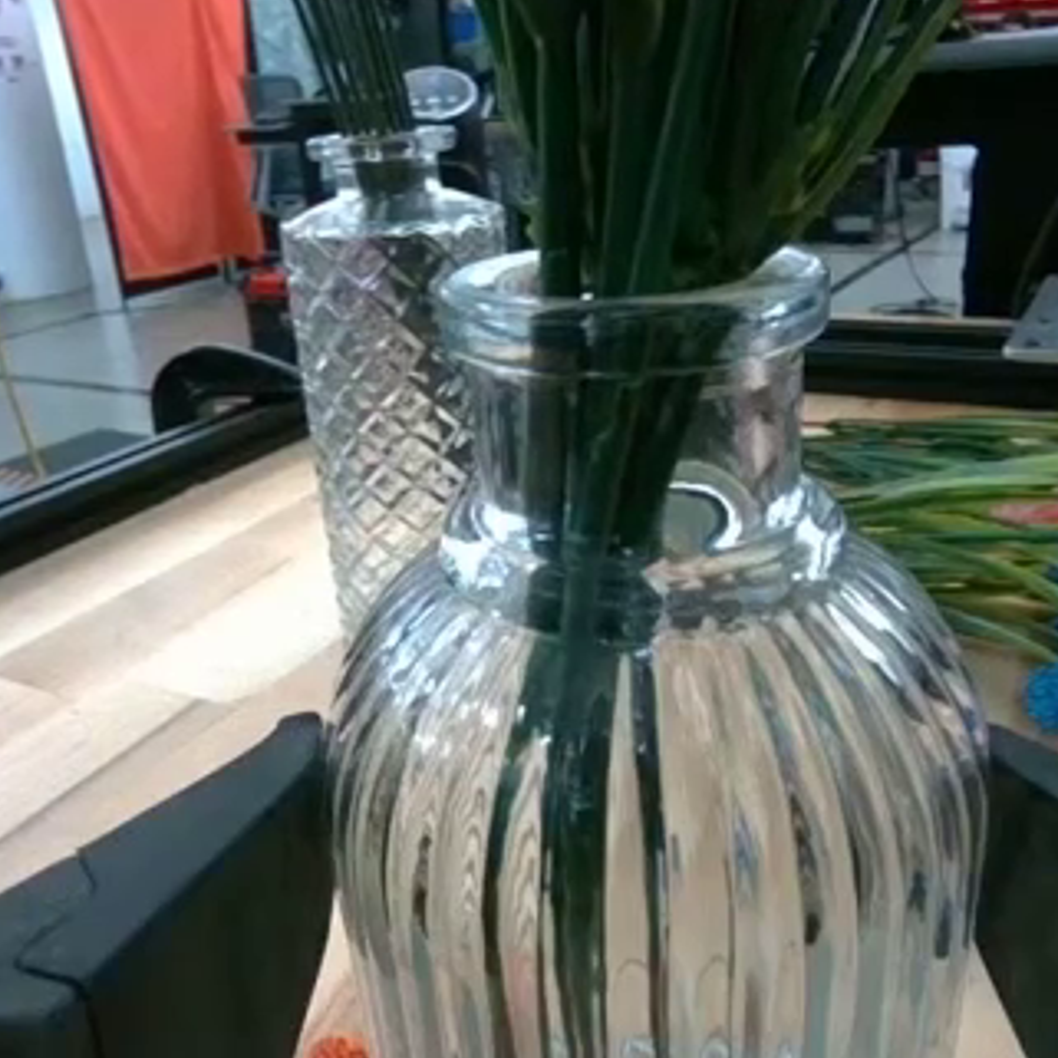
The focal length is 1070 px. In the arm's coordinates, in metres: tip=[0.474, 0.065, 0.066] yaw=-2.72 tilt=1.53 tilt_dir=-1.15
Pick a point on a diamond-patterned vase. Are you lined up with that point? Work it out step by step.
Diamond-patterned vase: pixel (397, 229)
Spot straight below the gripper: below the image
Offset right in the image ≈ -0.043 m
Offset up in the image ≈ 0.156 m
Image right, in the arm's axes = (cos(yaw), sin(yaw)) = (cos(-2.72), sin(-2.72)) = (-0.912, -0.409)
Image up, in the arm's axes = (-sin(yaw), cos(yaw)) = (0.409, -0.912)
Move = offset right · image right + offset up · image up = -0.043 · (-0.912, -0.409) + 0.156 · (0.409, -0.912) = (0.103, -0.125) m
Goal = tip + move = (0.474, 0.065) + (0.103, -0.125) = (0.577, -0.060) m
Length of the move = √(0.103² + (-0.125)²) = 0.162 m
Lined up (within 0.02 m)? 0.162 ≥ 0.02, so no
